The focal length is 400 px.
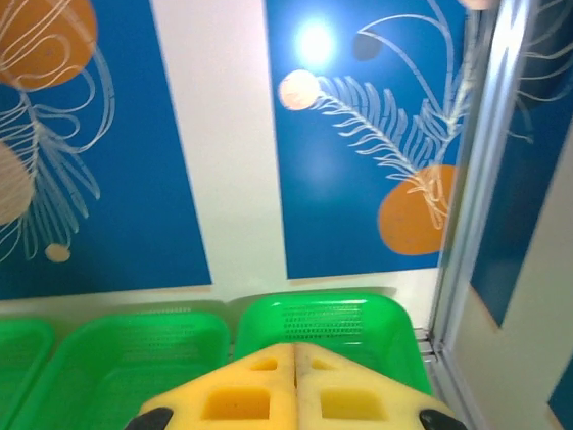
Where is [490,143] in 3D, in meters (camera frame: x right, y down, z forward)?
(0.263, -0.092, 0.512)

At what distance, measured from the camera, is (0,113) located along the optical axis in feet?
1.646

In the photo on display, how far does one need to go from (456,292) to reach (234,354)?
1.213ft

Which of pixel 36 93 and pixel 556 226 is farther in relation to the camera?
pixel 36 93

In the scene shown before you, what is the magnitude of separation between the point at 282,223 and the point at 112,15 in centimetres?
33.8

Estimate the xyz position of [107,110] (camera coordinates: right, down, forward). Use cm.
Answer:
(-22.4, -13.1, 50.5)

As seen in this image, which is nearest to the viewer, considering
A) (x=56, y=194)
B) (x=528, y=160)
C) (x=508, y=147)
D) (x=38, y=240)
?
(x=528, y=160)

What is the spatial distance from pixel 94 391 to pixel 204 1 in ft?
1.953

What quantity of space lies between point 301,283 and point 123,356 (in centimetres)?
32.8

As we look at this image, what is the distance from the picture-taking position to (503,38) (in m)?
0.452

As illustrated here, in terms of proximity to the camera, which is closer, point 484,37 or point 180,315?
point 484,37

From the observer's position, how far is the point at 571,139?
392 mm

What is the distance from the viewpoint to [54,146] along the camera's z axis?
0.527 metres

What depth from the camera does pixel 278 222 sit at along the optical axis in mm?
604

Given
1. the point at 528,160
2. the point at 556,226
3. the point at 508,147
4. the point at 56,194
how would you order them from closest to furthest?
the point at 556,226, the point at 528,160, the point at 508,147, the point at 56,194

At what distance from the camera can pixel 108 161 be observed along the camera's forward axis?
542 millimetres

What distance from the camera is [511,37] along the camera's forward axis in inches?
17.66

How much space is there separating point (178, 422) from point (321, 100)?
0.485 meters

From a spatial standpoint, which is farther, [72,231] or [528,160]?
[72,231]

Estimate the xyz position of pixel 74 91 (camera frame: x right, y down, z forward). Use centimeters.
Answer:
(-25.9, -15.1, 49.1)

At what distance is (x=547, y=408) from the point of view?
0.453 metres

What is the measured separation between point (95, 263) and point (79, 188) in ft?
0.439

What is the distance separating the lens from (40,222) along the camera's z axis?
587 millimetres
